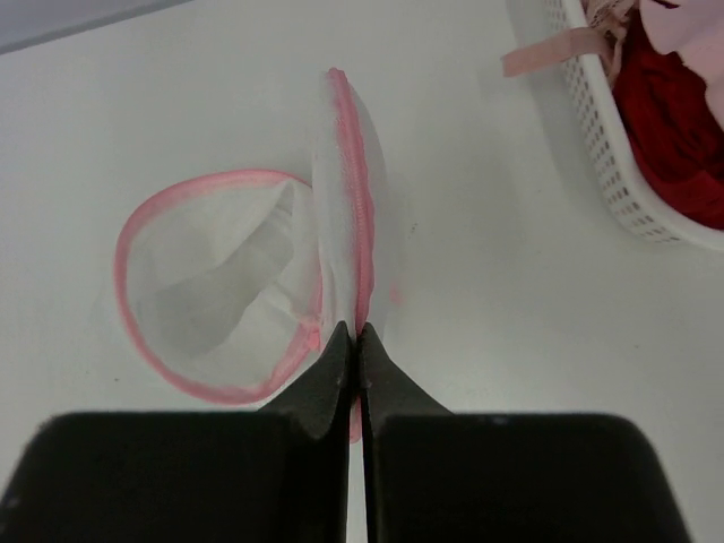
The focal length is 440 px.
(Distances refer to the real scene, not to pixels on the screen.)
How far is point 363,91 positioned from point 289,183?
0.109m

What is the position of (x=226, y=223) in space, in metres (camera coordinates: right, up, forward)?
(-0.114, 0.042, 0.380)

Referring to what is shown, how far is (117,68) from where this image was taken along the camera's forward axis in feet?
1.433

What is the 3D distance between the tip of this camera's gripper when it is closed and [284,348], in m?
0.211

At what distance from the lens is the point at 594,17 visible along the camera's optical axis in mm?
276

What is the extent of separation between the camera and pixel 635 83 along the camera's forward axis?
0.884ft

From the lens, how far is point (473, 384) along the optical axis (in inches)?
13.13

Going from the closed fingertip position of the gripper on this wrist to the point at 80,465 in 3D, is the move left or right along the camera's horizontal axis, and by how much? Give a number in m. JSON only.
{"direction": "left", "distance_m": 0.018}

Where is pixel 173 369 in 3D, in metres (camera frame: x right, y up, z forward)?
(-0.155, -0.081, 0.368)

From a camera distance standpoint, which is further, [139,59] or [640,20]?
[139,59]

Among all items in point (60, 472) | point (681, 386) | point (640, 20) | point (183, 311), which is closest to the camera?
point (60, 472)

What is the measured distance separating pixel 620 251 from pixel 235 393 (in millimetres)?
320

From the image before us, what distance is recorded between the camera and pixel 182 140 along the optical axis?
0.409 metres

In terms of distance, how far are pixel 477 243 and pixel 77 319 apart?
0.354 m

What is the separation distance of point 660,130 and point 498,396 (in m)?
0.204

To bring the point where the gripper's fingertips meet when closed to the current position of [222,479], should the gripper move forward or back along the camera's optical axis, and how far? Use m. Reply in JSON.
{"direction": "back", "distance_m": 0.118}

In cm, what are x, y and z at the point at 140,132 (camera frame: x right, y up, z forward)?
(-20.8, 13.3, 41.8)

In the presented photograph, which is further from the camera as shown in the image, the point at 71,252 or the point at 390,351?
the point at 71,252

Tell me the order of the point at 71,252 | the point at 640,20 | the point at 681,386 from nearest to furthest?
the point at 640,20, the point at 681,386, the point at 71,252

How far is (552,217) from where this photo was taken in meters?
0.348

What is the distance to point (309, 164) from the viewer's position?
1.267 ft

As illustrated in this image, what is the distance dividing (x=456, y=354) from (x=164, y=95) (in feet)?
1.181

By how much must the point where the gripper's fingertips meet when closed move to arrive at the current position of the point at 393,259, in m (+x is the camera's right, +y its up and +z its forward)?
(0.029, 0.031, 0.211)

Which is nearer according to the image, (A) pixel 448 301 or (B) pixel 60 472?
(B) pixel 60 472

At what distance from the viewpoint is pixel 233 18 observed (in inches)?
16.84

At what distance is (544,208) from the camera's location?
350mm

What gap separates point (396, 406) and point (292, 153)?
34.1 cm
